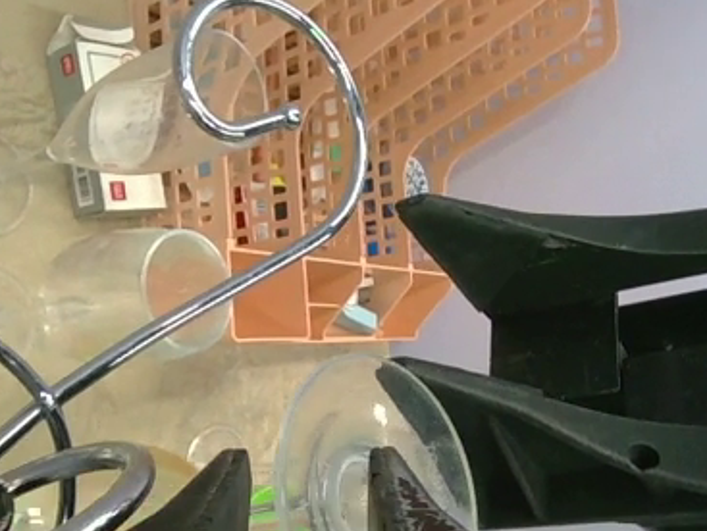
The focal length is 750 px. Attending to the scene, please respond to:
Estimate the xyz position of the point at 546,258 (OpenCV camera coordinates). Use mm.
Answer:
(67, -2, 262)

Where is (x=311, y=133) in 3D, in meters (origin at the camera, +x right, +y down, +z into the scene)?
(-0.038, -0.115, 0.678)

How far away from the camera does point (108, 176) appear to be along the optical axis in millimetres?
498

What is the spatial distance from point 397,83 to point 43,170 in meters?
0.288

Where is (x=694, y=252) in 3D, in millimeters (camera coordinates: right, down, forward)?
(115, -4, 253)

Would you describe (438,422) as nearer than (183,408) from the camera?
Yes

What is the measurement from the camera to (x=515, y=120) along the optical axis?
73.7 cm

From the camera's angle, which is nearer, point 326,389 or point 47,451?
point 326,389

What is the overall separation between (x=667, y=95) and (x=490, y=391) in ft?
1.944

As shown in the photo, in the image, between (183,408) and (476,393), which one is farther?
(183,408)

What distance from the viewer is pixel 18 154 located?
0.486m

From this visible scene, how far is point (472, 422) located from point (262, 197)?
16.34 inches

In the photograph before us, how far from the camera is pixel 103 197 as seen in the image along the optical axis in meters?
0.494

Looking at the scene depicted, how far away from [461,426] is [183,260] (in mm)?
188

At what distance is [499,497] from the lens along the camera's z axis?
242 mm

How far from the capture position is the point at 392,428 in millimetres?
213

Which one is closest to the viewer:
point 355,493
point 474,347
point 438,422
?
point 355,493

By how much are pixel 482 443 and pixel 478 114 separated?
56.4cm

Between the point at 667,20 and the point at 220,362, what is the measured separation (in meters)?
0.512

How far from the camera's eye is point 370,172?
734mm

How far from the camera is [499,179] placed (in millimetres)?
805

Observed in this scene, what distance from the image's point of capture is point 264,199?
0.609 meters

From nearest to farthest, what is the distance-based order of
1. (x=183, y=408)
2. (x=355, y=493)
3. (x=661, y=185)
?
(x=355, y=493) < (x=183, y=408) < (x=661, y=185)
